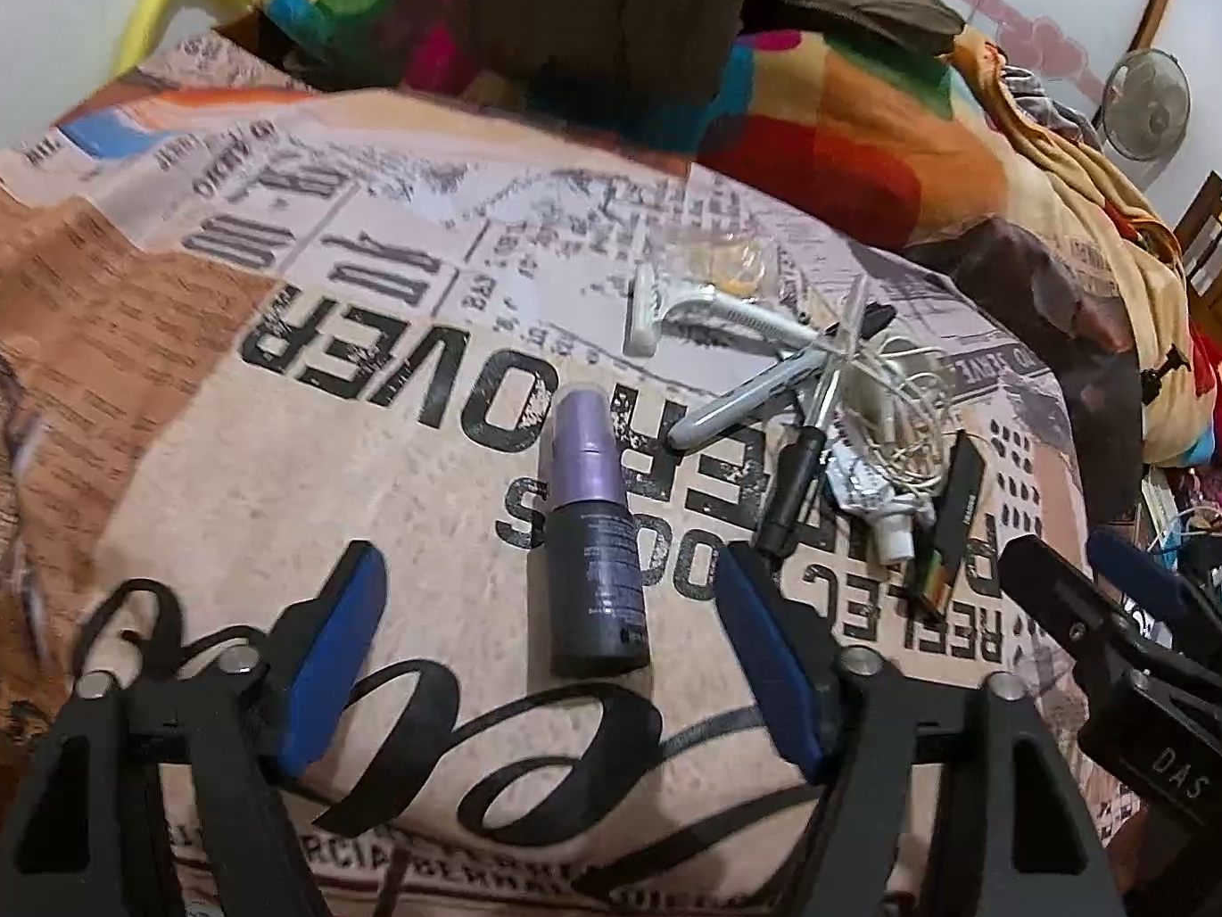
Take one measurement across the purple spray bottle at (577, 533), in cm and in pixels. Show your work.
Physical size ≈ 2.6 cm
Edges: (541, 536), (637, 530)
Apparent size = √((637 - 541)² + (536 - 530)²) = 96 px
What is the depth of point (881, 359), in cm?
18.6
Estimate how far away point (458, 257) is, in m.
0.224
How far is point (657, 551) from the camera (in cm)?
16.1
